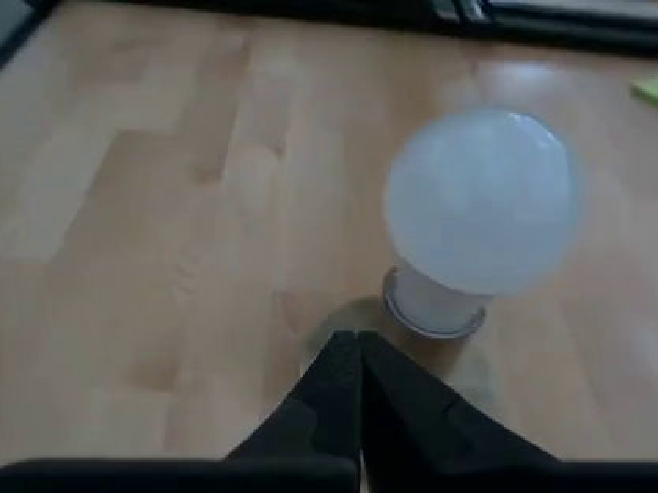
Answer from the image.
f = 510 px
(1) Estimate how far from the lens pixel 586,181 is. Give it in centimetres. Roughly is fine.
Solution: 41 centimetres
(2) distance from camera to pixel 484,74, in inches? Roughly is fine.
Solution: 20 inches
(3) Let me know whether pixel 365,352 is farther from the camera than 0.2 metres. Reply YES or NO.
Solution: NO
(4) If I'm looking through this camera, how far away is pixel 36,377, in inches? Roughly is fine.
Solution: 9 inches
